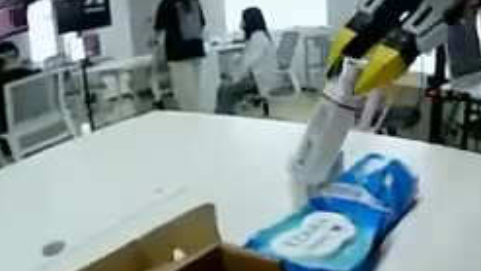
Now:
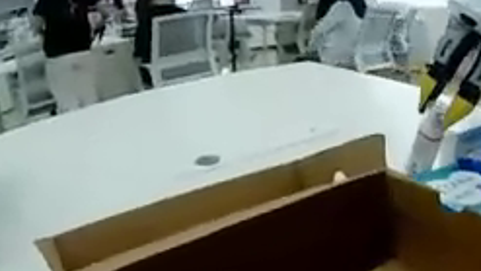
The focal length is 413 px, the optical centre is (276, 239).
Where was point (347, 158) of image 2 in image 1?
[183, 235]
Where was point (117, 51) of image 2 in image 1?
out of view
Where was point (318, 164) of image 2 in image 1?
[156, 243]
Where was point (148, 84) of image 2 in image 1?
[8, 156]
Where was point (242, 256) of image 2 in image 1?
out of view
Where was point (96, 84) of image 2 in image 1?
out of view
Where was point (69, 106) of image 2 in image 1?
out of view
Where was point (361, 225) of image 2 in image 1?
out of view
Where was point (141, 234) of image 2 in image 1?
out of view
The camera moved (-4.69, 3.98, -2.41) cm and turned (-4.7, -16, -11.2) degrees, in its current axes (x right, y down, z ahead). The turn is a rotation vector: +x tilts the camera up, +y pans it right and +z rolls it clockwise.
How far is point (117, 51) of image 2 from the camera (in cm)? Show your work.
In image 1: out of view, so can't triangulate
Estimated depth: about 266.7 cm
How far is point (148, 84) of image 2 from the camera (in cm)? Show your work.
In image 1: (8, 156)
Lens distortion: too large to triangulate
Estimated depth: about 269.0 cm
